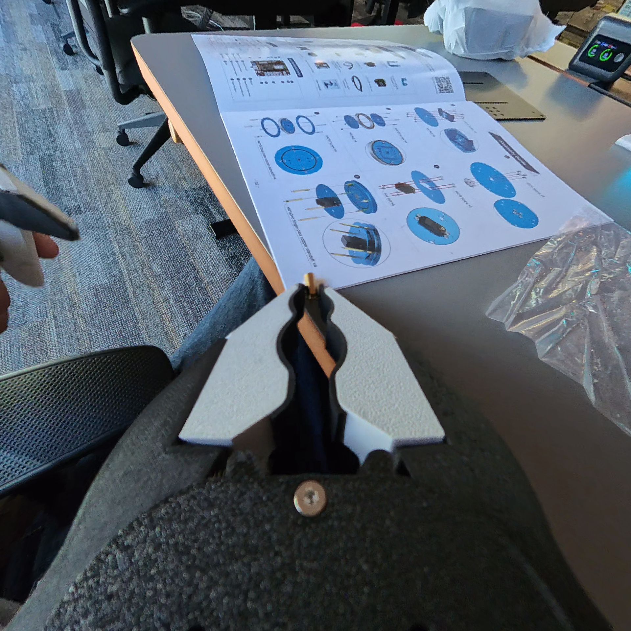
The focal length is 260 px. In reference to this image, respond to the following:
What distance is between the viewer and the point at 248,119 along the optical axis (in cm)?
23.8

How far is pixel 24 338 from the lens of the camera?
34.07 inches

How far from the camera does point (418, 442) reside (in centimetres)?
6.3

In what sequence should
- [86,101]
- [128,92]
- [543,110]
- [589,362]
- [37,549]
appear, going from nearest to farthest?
[589,362] → [37,549] → [543,110] → [128,92] → [86,101]

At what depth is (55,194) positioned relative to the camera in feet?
3.932

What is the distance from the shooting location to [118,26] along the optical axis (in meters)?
0.881

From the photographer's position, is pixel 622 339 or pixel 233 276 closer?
pixel 622 339

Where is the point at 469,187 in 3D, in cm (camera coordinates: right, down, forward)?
(13.2, -10.9, 22.6)

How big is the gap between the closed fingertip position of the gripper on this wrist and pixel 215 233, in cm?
114.0

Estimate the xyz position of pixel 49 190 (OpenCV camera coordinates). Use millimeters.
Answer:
(-1213, -572, 1208)

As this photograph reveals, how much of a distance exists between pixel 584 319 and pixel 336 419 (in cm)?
19.0

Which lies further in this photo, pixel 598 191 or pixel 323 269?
pixel 598 191

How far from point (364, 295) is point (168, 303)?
1.010 m

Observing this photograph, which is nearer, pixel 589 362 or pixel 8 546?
pixel 589 362

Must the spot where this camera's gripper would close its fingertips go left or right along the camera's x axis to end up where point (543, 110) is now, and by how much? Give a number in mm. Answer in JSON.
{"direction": "right", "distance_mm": 289}

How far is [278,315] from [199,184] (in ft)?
4.877

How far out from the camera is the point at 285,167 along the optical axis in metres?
0.212

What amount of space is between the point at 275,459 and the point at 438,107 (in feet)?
1.221

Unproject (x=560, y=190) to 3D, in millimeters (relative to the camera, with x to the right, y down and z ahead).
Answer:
(223, -114, 241)

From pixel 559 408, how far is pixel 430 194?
0.555ft

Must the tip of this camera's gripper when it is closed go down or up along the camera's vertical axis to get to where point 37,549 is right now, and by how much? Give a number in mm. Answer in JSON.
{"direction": "down", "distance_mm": 202}

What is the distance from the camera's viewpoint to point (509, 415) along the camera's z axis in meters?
0.131

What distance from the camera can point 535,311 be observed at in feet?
0.543

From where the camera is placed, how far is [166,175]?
1349 millimetres

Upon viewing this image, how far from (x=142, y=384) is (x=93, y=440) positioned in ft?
0.164

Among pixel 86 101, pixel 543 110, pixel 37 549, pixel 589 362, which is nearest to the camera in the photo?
pixel 589 362

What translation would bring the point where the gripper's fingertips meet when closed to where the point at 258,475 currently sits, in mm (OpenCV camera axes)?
(-11, 49, -96)
